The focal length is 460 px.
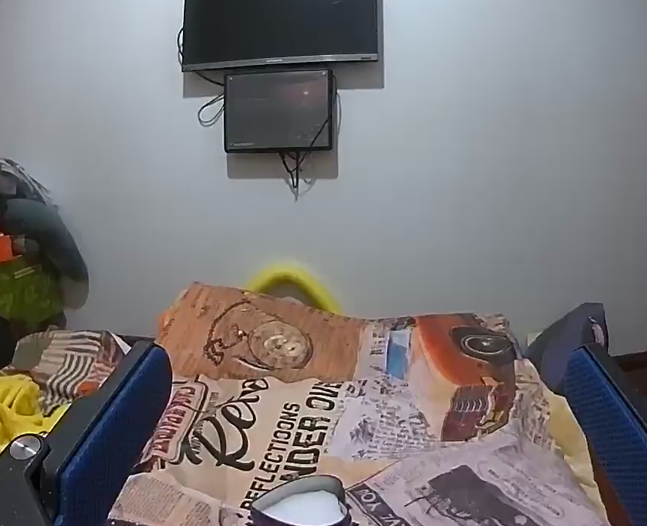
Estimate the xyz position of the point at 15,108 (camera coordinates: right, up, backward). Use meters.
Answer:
(-1.455, 0.665, -1.732)

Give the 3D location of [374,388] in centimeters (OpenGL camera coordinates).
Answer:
(8.9, -22.6, -81.2)

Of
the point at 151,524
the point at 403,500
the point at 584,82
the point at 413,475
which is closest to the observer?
the point at 151,524

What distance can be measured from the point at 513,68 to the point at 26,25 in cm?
215.5

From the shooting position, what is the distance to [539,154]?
157.0cm

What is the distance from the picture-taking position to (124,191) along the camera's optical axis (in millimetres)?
1759

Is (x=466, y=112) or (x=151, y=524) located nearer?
(x=151, y=524)

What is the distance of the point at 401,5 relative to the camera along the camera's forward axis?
1.498 meters

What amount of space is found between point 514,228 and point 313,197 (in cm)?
76.2

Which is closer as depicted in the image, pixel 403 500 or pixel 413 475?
pixel 403 500

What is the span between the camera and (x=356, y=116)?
1.609 metres

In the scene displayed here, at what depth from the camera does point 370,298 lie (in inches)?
69.30

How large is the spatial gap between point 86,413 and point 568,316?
177.2 centimetres

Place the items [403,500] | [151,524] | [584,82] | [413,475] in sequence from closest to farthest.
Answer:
1. [151,524]
2. [403,500]
3. [413,475]
4. [584,82]

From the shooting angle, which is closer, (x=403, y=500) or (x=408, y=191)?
(x=403, y=500)

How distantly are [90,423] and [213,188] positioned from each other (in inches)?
67.41

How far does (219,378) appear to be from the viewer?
2.640 feet

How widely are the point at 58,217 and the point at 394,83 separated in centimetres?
143.5

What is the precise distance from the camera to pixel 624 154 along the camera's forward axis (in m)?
1.530

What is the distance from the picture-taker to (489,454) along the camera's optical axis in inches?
20.44

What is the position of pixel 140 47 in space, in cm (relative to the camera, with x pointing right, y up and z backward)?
(-75.6, 83.9, -162.5)

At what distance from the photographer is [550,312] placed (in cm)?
170.9

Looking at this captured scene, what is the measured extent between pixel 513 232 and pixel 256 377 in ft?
4.028
